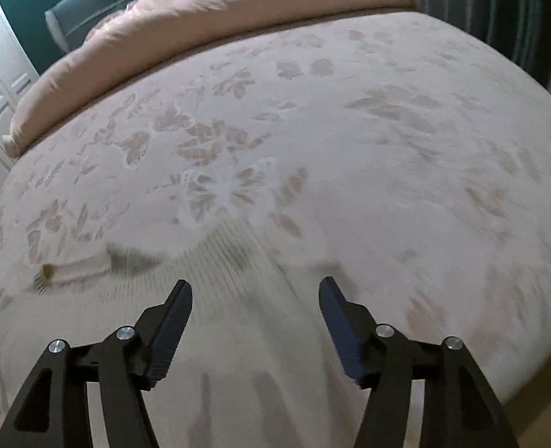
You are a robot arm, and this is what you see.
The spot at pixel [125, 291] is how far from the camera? I'd estimate 8.6 in.
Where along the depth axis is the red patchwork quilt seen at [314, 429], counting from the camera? I can't tell, because I don't see any red patchwork quilt.
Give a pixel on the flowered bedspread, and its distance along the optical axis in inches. [378, 133], 11.2 in
